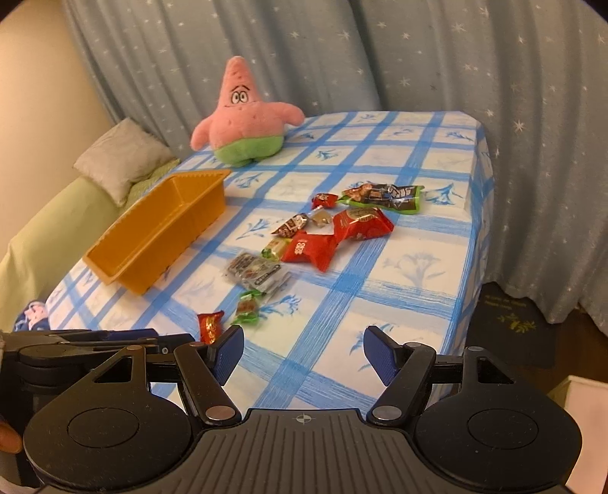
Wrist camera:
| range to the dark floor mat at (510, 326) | 32.9 inches |
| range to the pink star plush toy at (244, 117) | 19.8 inches |
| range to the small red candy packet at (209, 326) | 10.7 inches |
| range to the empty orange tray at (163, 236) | 14.8 inches |
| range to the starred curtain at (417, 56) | 20.9 inches |
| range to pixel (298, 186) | 17.8 inches |
